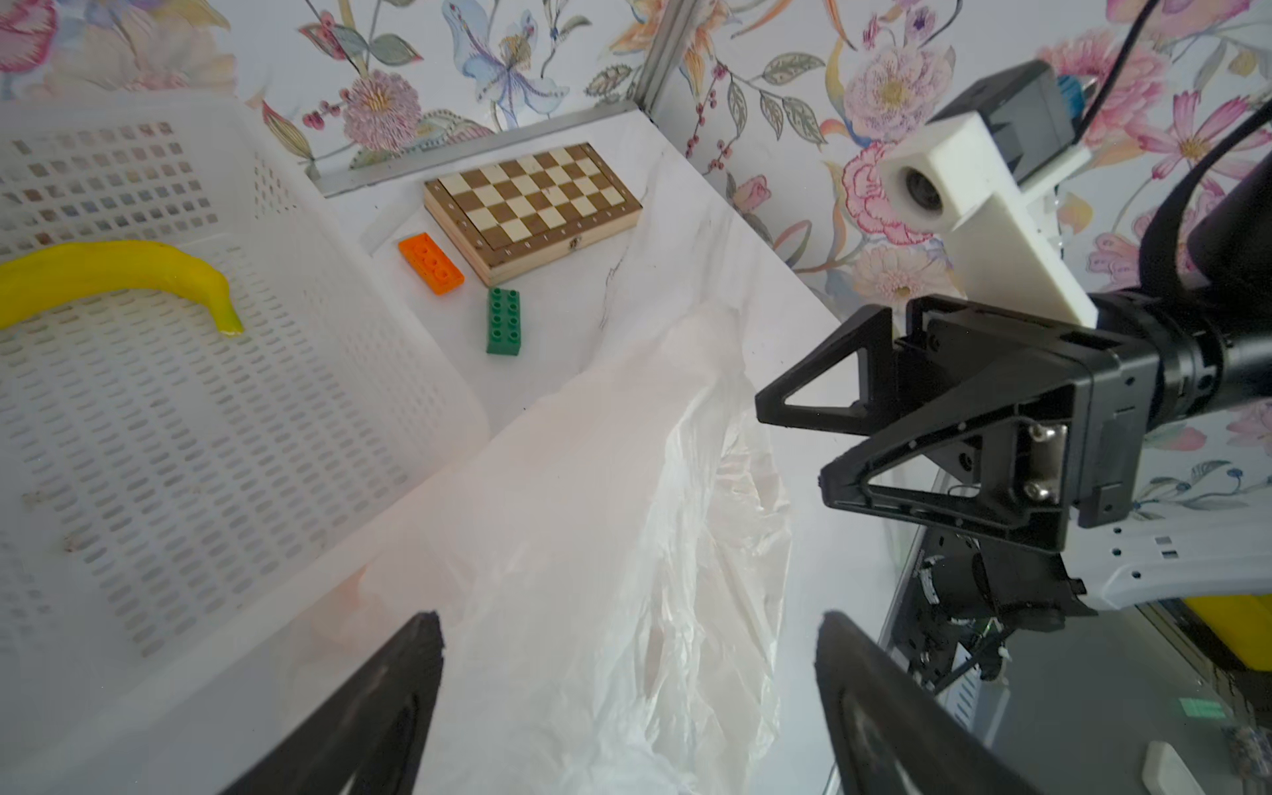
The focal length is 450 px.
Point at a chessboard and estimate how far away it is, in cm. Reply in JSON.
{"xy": [519, 211], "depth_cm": 50.7}
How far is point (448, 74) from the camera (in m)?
0.526
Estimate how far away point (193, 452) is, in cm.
31.7
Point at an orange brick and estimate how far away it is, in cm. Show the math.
Pixel: (421, 252)
Endpoints: (409, 238), (453, 288)
Apparent size = √((453 − 409)² + (288 − 238)²) = 67 px
Actual size ≈ 7.0 cm
Distance from the camera = focal length × actual size / apparent size = 450 × 7.0 / 67 = 47.0 cm
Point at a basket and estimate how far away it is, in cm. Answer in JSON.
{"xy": [209, 462], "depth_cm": 31.9}
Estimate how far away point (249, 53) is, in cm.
37.7
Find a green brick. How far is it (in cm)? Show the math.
Pixel: (505, 299)
Endpoints: (503, 354), (505, 290)
Apparent size = √((505 − 503)² + (354 − 290)²) = 64 px
Actual size ≈ 6.6 cm
Distance from the camera = focal length × actual size / apparent size = 450 × 6.6 / 64 = 46.4 cm
